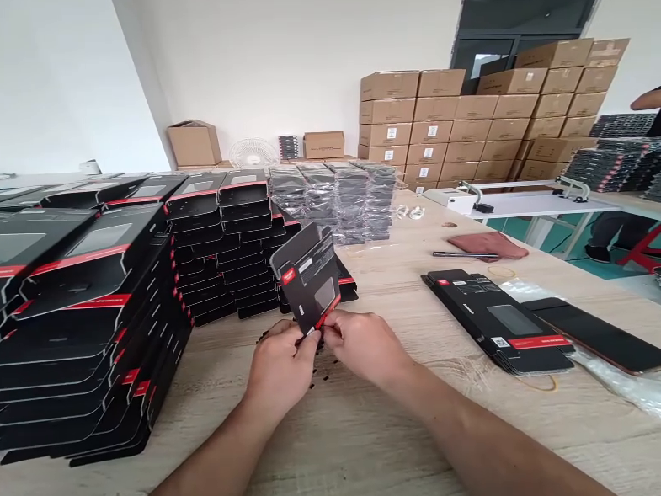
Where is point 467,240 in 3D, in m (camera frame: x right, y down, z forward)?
(0.368, -0.033, 0.773)

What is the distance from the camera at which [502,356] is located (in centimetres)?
41.4

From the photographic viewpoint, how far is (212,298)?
47.6 centimetres

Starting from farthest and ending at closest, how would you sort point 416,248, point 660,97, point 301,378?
point 660,97 > point 416,248 > point 301,378

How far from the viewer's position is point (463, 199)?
1.088m

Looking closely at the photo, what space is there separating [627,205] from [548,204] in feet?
0.845

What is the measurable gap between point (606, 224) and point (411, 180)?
140.7 cm

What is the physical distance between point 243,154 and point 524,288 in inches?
62.16

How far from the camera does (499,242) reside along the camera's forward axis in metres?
0.762

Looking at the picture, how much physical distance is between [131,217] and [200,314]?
0.271 meters

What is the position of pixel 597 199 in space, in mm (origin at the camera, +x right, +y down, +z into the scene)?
(1144, -289, 1246)

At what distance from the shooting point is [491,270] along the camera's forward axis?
65.1 cm

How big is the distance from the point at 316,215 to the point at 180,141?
6.461 feet

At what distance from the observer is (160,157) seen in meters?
1.911

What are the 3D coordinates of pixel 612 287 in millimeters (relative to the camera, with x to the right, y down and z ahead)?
(576, 101, 625)

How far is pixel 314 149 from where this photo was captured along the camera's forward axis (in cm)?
221.7

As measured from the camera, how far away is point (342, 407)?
0.363 m

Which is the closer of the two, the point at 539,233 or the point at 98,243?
the point at 98,243

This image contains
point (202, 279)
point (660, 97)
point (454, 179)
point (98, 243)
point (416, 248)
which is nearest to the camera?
point (98, 243)

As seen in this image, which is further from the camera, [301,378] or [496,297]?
[496,297]

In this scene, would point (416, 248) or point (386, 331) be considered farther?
point (416, 248)

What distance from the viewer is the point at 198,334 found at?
0.464 meters

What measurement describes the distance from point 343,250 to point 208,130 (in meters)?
1.974
